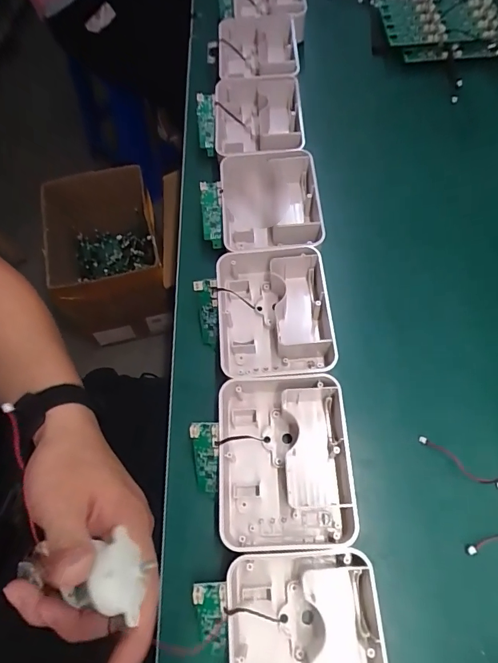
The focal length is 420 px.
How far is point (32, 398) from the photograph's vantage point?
31.1cm

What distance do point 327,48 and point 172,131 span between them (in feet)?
2.379

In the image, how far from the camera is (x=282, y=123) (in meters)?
0.541

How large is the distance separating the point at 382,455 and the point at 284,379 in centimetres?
10.9

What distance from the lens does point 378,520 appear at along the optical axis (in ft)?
1.135

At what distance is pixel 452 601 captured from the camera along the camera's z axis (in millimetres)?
313

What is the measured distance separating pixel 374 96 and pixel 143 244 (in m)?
0.748

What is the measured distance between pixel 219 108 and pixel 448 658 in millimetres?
563

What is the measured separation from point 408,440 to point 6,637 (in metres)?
0.357

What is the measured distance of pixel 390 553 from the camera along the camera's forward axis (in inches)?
13.20

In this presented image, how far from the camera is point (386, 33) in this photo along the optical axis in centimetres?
54.8

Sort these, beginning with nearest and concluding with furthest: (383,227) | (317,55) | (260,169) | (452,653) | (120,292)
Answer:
(452,653), (260,169), (317,55), (383,227), (120,292)

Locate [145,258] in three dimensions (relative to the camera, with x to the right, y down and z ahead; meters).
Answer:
(-0.289, -0.203, 1.177)

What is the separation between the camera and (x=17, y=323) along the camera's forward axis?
0.360 metres

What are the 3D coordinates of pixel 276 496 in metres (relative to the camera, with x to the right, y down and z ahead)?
(0.022, 0.134, 0.344)

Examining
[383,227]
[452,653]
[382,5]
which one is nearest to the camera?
[452,653]

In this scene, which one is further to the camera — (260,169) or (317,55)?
(317,55)

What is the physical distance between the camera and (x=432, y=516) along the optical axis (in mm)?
335

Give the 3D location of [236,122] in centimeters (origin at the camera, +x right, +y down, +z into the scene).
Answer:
(-1.5, -25.7, 51.9)

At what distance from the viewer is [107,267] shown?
1.178 meters

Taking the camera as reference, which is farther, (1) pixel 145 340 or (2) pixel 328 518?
(1) pixel 145 340

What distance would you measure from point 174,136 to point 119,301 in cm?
61.9

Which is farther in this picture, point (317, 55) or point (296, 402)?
point (317, 55)
